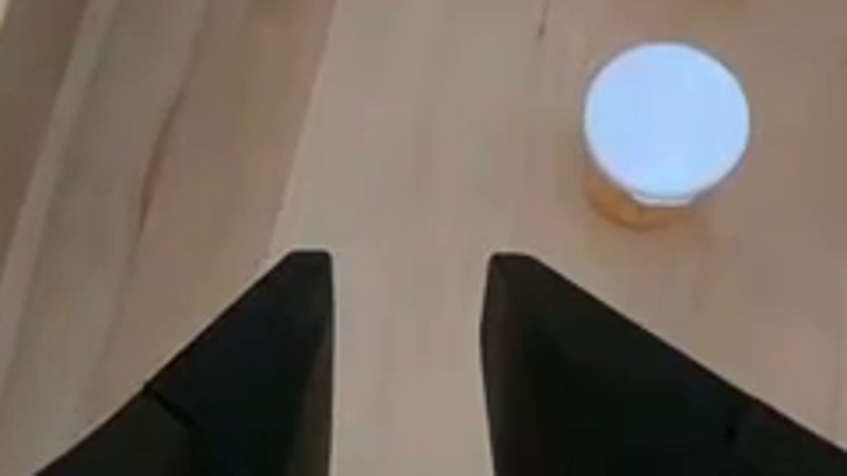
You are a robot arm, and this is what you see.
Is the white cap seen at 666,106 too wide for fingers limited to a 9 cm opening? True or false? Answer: False.
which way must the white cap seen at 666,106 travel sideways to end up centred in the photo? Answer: Left.
